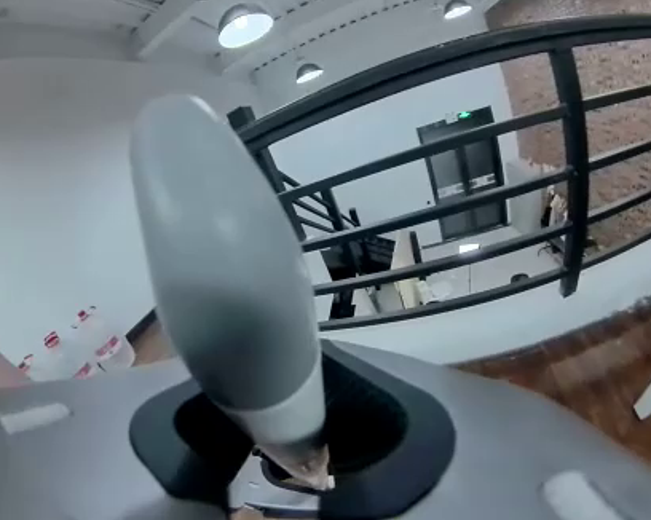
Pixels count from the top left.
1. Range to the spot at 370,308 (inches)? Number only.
159.4
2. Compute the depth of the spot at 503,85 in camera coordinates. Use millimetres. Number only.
4037
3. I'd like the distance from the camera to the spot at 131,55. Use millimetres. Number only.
1597
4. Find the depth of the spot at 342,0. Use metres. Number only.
2.441
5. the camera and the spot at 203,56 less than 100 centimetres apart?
no
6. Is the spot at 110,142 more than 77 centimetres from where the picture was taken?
yes
